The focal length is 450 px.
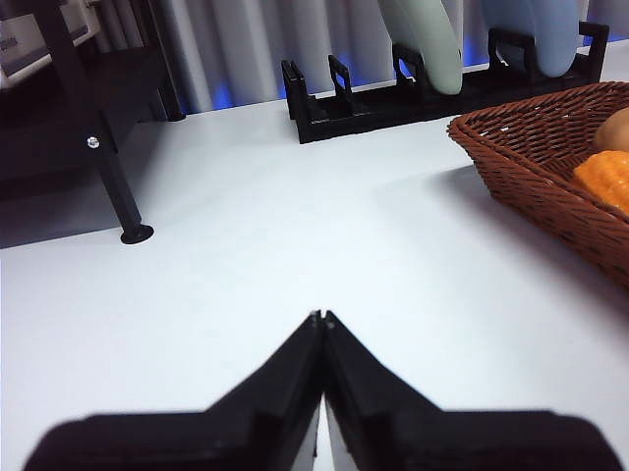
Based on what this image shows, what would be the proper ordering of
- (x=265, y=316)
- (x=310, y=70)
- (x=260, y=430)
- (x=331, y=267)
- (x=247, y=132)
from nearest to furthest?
(x=260, y=430)
(x=265, y=316)
(x=331, y=267)
(x=247, y=132)
(x=310, y=70)

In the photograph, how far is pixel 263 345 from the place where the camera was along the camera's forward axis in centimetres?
27.5

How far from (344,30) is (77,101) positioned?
0.530 metres

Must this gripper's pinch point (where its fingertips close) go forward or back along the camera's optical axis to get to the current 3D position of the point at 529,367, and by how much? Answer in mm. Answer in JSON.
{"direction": "forward", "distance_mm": 108}

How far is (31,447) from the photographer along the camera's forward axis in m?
0.233

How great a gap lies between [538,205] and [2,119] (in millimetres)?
419

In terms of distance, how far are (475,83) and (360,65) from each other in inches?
8.89

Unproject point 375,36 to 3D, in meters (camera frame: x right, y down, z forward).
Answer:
(0.087, -0.326, 0.730)

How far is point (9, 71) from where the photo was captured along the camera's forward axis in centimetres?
34.8

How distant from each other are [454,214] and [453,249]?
5.3 centimetres

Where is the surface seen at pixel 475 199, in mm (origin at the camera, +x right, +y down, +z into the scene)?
(135, -33, 396)

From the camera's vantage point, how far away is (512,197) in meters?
0.355

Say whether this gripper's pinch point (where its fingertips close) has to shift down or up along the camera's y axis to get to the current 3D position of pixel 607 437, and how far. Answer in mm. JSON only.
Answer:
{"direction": "down", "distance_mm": 65}

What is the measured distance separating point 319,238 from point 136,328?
0.153m

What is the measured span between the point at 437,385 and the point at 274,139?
42.1 cm

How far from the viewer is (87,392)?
260 millimetres

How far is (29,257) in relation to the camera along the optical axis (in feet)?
1.301

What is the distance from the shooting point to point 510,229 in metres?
0.351

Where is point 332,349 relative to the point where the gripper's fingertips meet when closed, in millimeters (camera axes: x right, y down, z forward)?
(2, -1, -30)

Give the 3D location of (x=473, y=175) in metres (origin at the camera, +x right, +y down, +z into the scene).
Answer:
(0.147, -0.060, 0.435)

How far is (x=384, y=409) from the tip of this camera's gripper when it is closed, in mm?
56

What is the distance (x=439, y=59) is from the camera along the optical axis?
522 mm

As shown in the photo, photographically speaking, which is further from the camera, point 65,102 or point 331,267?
point 65,102

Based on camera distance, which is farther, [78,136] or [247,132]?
[247,132]

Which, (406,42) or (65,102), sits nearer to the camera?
(65,102)

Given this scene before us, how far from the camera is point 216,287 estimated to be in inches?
12.96

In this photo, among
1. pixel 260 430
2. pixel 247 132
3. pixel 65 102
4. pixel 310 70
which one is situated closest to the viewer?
pixel 260 430
